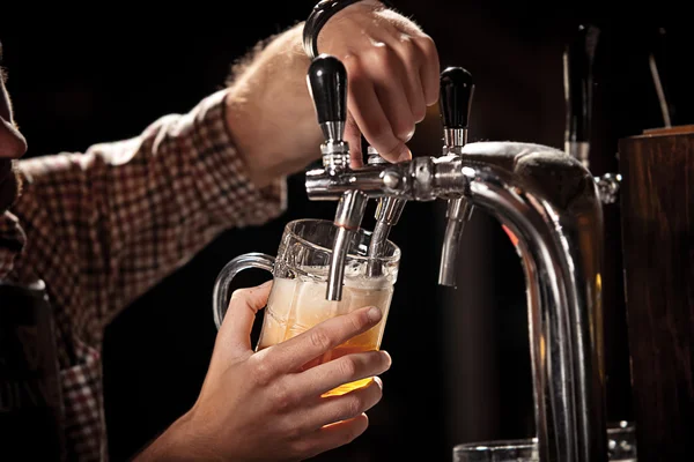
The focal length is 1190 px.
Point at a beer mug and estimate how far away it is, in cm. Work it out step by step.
Pixel: (312, 287)
Edges: (215, 284), (391, 289)
Size in pixels = √((391 − 215)² + (289 − 284)²) = 176 px
Actual size ≈ 13.7 cm
Depth = focal length × actual size / size in pixels = 1190 × 13.7 / 176 = 92.6 cm
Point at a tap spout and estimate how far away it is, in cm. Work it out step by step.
Pixel: (344, 239)
Edges: (330, 299), (355, 191)
Size in pixels = √((355 − 330)² + (299 − 191)²) = 111 px
Actual size ≈ 7.5 cm
Depth = focal length × actual size / size in pixels = 1190 × 7.5 / 111 = 80.4 cm
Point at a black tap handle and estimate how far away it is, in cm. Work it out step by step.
Pixel: (580, 82)
Edges: (576, 141), (583, 25)
Size in pixels = √((583 − 576)² + (141 − 25)²) = 116 px
Actual size ≈ 11.6 cm
Depth = focal length × actual size / size in pixels = 1190 × 11.6 / 116 = 119.0 cm
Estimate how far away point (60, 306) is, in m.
1.679
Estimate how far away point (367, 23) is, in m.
1.013
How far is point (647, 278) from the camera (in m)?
1.054
